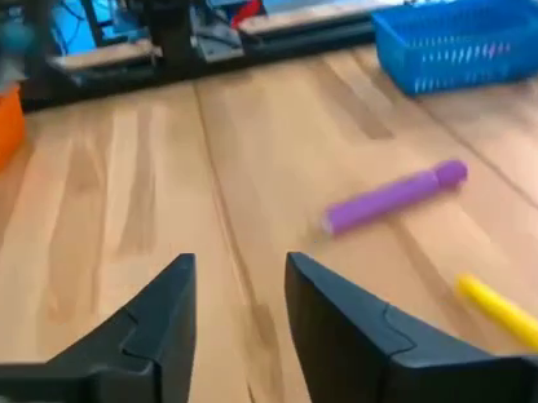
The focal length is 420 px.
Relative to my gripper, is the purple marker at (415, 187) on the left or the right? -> To reach the purple marker at (415, 187), the hand has to go right.
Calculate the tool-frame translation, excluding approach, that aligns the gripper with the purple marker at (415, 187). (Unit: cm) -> The sideways and vertical offset from the gripper's axis to the purple marker at (415, 187) is 14.0 cm to the right and 4.1 cm down.
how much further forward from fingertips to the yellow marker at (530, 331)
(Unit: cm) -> To be level with the yellow marker at (530, 331), the gripper must still advance 8.5 cm.
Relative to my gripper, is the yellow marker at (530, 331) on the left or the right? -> The lateral correction needed for the yellow marker at (530, 331) is to the right.
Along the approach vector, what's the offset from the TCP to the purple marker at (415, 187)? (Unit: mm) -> Counting only the direction the gripper points, the purple marker at (415, 187) is ahead of the jaw tips by 194 mm.
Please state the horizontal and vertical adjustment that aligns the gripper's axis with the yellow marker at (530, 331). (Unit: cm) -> To line the gripper up with the yellow marker at (530, 331) in its own frame, it should move 15.8 cm to the right and 8.3 cm down.
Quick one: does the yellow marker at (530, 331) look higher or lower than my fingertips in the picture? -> In the picture, the yellow marker at (530, 331) appears lower than the fingertips.
